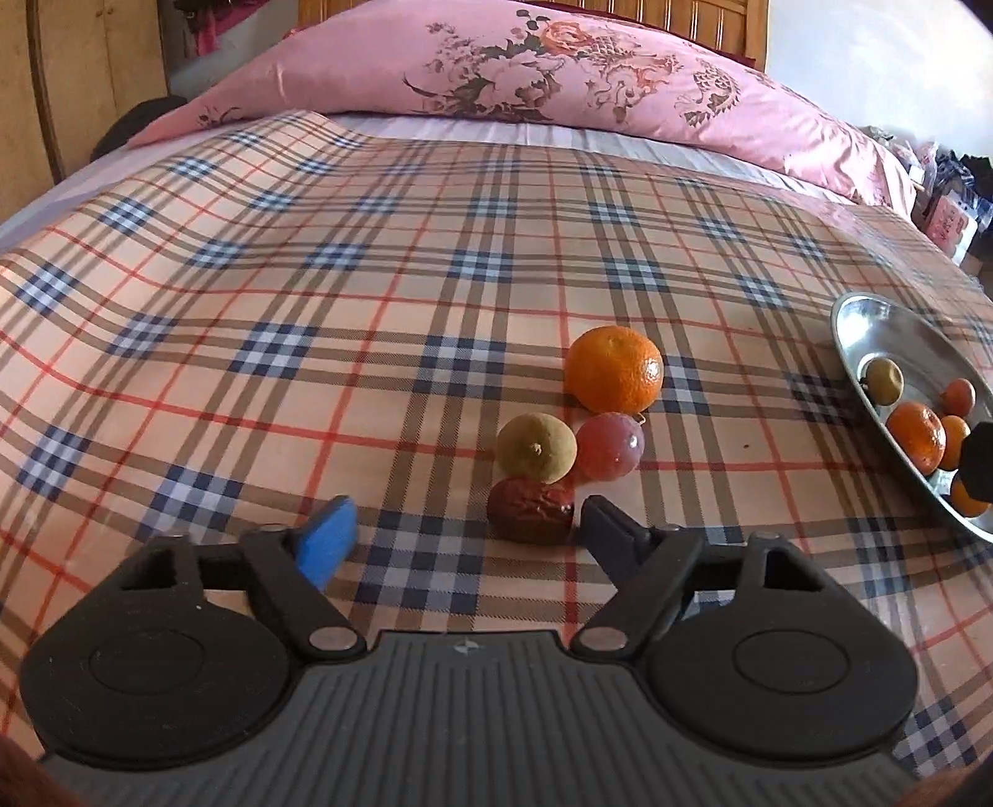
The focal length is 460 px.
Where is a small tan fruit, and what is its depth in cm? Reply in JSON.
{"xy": [535, 446], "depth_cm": 15.8}
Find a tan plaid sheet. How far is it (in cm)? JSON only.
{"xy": [301, 312], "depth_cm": 24.7}
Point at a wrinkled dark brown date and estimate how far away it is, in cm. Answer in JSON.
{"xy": [525, 511], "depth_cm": 15.1}
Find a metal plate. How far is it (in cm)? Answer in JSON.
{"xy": [867, 337], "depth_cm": 23.1}
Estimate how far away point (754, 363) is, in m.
0.224
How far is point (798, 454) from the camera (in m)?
0.178
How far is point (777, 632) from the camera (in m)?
0.052
